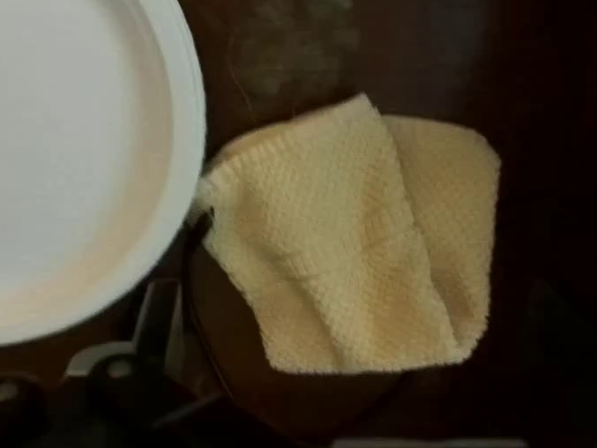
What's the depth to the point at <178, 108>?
32.9 cm
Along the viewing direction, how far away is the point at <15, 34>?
31.5 cm
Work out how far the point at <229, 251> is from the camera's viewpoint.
37.3 cm
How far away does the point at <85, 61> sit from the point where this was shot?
32.5 cm
